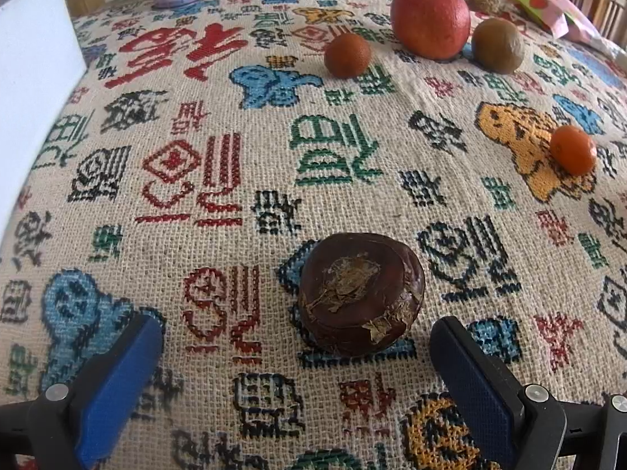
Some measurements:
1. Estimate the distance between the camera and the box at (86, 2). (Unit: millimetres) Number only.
1753
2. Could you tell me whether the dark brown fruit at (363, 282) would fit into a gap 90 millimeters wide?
yes
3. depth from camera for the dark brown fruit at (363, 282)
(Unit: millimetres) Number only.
100
